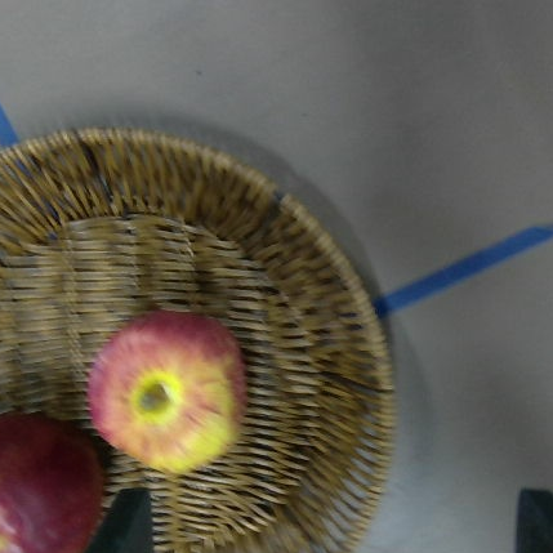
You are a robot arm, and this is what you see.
Prompt: To grasp the apple at column 166, row 379, what opening width is needed? Report lengths in inches.
Response: 2.8

